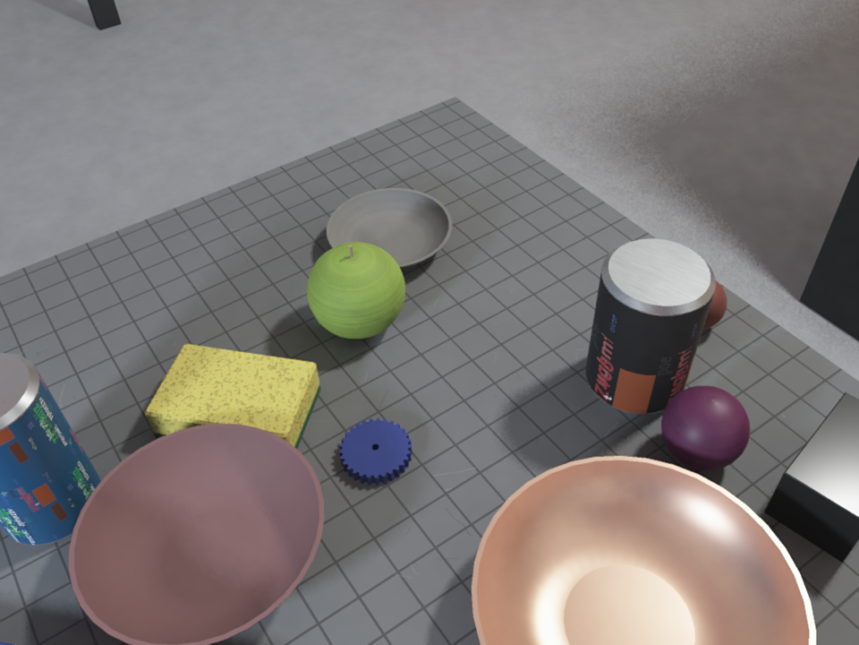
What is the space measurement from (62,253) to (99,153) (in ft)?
5.310

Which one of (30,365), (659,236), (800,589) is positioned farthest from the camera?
(659,236)

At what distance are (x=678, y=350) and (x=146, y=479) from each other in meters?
0.364

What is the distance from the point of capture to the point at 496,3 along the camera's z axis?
2765mm

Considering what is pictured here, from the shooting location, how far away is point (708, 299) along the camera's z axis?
0.518 metres

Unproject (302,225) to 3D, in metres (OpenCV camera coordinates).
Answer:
(-0.118, -0.091, 0.754)

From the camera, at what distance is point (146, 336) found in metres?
0.660

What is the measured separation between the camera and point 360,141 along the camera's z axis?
2.782 ft

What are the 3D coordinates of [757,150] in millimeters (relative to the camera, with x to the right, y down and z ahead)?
(859, -451, 2110)

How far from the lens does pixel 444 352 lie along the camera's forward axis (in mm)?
637

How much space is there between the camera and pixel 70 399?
61.5 cm

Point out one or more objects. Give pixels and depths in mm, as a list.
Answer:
- bowl (196, 536): 526 mm
- gear (376, 451): 561 mm

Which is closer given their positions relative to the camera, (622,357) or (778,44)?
(622,357)

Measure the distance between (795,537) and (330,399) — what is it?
33.2cm

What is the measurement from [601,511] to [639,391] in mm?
95

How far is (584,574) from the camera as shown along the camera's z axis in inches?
19.63

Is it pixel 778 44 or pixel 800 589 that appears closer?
pixel 800 589

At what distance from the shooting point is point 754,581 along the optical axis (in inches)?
18.65
